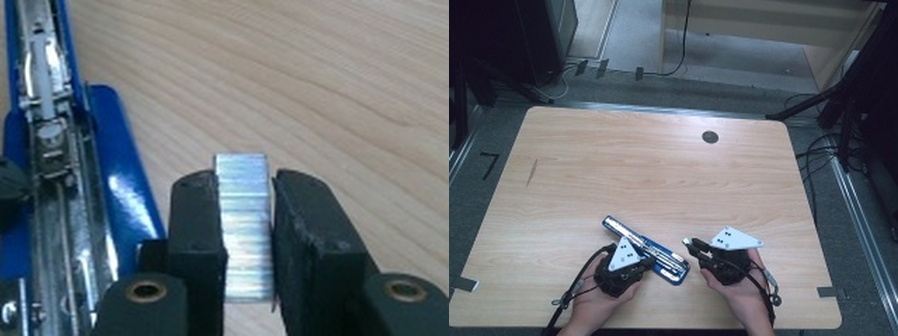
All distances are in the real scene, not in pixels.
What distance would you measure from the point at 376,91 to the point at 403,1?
66 mm

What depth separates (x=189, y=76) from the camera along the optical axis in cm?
22.6

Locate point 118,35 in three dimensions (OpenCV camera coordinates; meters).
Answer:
(-0.052, -0.065, 0.247)

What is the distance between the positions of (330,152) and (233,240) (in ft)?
0.358

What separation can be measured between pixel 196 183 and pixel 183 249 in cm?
2.2

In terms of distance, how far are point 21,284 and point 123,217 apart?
38 mm

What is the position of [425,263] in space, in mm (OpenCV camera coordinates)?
(65, 31, 165)

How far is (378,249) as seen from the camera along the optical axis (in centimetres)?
16.8

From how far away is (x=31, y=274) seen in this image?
0.491ft

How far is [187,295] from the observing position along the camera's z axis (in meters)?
0.074

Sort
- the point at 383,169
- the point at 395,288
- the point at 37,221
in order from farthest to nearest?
the point at 383,169 > the point at 37,221 > the point at 395,288

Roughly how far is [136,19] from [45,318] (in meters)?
0.165

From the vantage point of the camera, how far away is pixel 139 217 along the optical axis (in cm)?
16.7

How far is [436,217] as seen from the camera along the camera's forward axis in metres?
0.175

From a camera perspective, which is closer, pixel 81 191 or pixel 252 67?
pixel 81 191

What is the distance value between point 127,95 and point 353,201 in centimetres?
10.7

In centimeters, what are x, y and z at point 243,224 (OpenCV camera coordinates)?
(0.3, 1.1, 9.6)

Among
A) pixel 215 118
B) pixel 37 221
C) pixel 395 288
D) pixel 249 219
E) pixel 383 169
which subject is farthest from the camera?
pixel 215 118

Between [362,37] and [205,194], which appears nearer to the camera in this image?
[205,194]

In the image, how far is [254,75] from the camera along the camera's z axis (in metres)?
0.224

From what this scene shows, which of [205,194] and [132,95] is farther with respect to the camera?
[132,95]

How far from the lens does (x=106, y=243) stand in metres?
0.148

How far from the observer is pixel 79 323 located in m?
0.130
